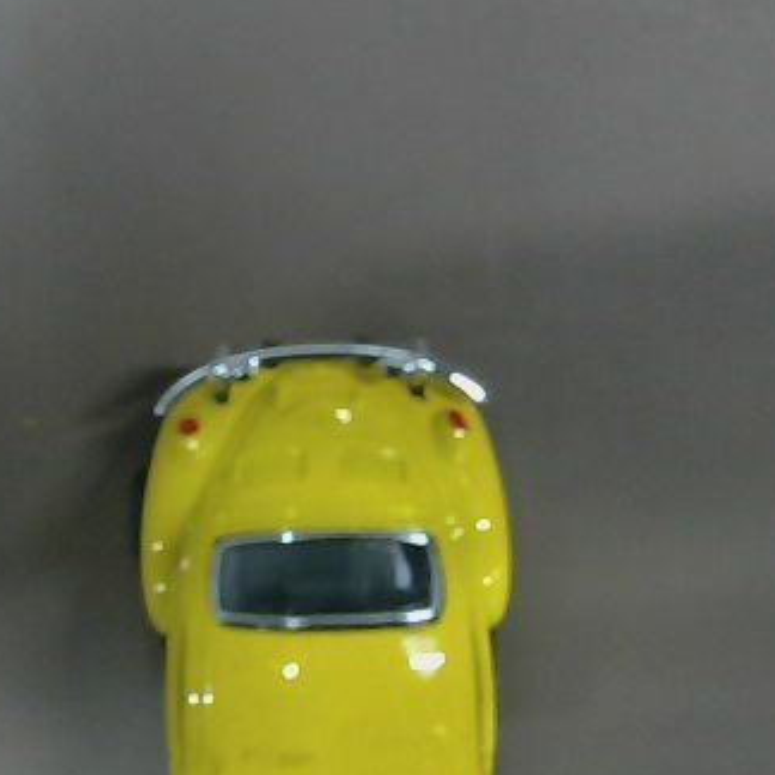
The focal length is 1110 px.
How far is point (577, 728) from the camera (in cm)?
16.3
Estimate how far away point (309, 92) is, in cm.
14.1
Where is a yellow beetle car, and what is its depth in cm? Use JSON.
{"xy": [326, 536], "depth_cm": 12.8}
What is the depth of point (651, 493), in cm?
15.2
